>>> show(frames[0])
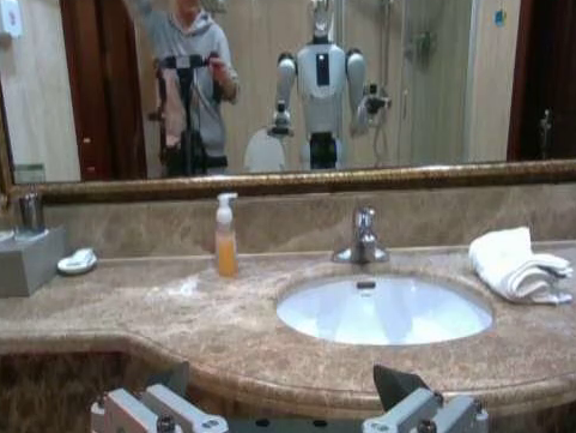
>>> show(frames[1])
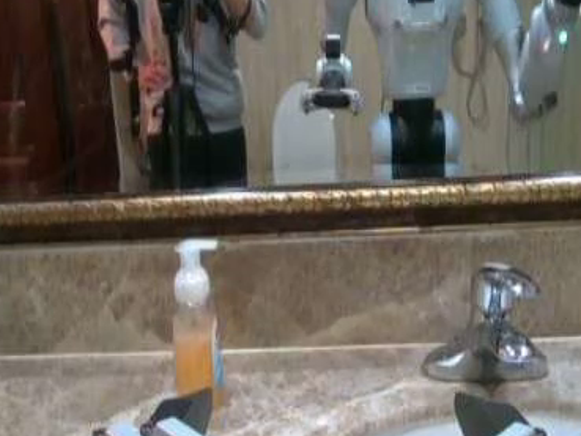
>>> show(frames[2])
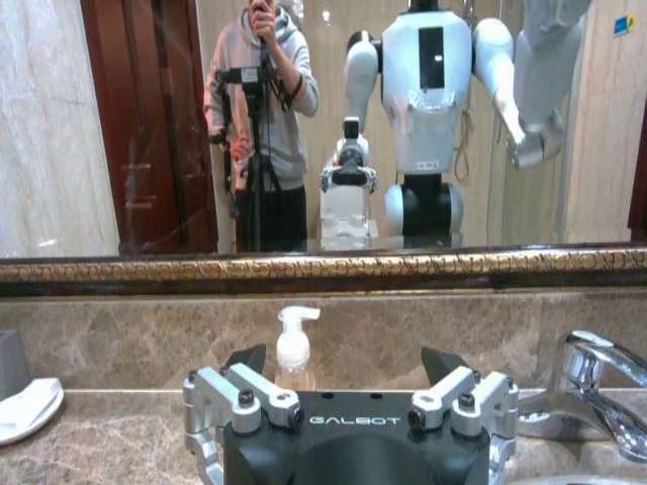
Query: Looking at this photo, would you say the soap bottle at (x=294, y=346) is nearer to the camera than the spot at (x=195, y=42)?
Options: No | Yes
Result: Yes
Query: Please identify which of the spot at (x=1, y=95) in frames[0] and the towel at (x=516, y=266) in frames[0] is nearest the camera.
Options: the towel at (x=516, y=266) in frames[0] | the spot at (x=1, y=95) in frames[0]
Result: the towel at (x=516, y=266) in frames[0]
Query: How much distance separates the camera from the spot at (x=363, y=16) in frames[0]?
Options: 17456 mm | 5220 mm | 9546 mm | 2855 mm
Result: 2855 mm
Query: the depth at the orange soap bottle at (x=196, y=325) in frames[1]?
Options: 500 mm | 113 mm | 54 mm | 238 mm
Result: 500 mm
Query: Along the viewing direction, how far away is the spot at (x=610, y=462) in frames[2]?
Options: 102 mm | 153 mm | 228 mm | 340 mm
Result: 340 mm
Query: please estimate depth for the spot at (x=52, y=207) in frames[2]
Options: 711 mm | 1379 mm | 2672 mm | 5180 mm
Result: 711 mm
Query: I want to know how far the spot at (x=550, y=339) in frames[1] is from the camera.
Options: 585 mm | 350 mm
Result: 585 mm
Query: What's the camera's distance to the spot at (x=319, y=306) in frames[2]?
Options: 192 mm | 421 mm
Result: 421 mm
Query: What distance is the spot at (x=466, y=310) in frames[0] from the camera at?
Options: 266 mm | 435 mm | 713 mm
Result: 713 mm
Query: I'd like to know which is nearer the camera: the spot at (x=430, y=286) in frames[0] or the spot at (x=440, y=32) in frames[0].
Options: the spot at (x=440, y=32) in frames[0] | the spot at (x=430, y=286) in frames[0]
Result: the spot at (x=430, y=286) in frames[0]
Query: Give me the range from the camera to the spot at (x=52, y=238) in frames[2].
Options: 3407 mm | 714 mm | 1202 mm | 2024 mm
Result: 714 mm
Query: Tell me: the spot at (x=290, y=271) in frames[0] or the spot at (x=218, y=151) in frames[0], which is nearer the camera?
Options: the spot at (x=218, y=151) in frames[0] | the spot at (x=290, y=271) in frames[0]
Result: the spot at (x=290, y=271) in frames[0]
